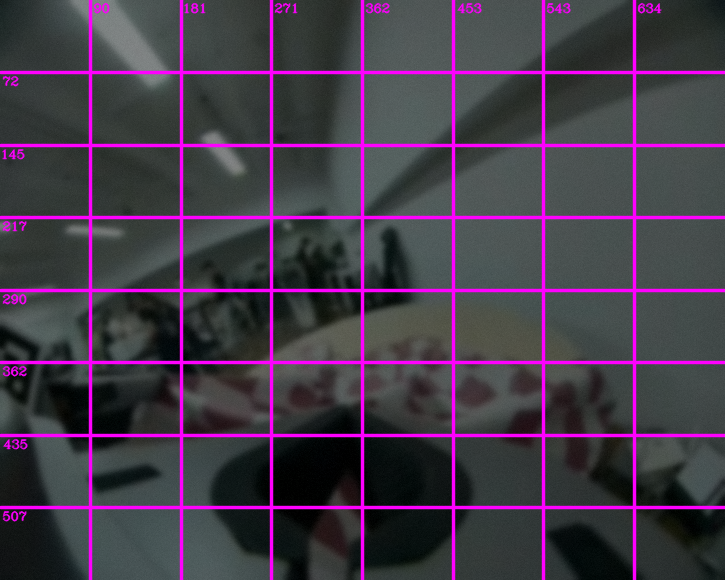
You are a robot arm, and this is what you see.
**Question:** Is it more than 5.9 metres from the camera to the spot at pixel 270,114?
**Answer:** No.

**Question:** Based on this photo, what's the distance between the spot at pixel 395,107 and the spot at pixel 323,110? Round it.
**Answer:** 2.1 metres.

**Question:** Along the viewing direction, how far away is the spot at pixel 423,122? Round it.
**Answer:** 0.9 metres.

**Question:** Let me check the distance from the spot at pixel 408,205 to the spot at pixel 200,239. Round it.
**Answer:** 4.4 metres.

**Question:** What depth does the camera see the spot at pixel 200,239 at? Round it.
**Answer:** 3.8 metres.

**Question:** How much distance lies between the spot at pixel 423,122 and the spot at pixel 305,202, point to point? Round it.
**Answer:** 3.8 metres.

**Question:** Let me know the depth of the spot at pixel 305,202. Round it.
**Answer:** 4.3 metres.

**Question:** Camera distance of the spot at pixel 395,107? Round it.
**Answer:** 1.1 metres.

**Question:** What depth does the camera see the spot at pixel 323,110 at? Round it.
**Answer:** 2.5 metres.

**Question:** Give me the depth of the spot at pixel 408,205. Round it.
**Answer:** 1.7 metres.

